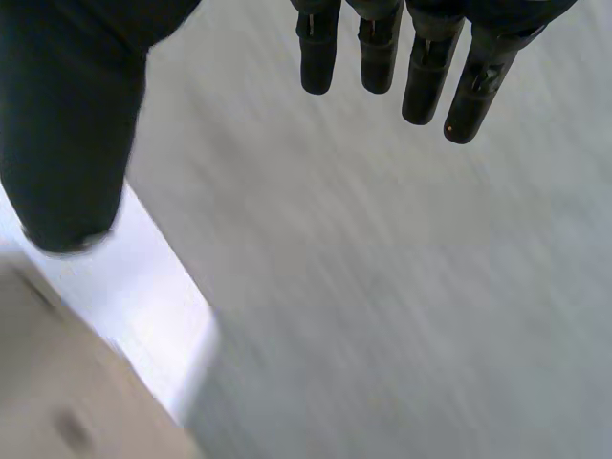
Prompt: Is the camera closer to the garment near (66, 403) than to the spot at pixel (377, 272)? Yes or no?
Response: yes

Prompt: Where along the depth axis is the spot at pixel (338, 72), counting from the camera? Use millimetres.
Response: Approximately 504 mm.

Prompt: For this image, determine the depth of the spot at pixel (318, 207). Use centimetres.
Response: I'd say 57.1 cm.

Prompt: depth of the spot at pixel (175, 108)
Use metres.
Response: Depth: 0.532 m.

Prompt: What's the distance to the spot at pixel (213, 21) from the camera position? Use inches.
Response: I'd estimate 19.3 in.

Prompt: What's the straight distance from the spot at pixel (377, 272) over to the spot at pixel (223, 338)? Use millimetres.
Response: approx 295 mm

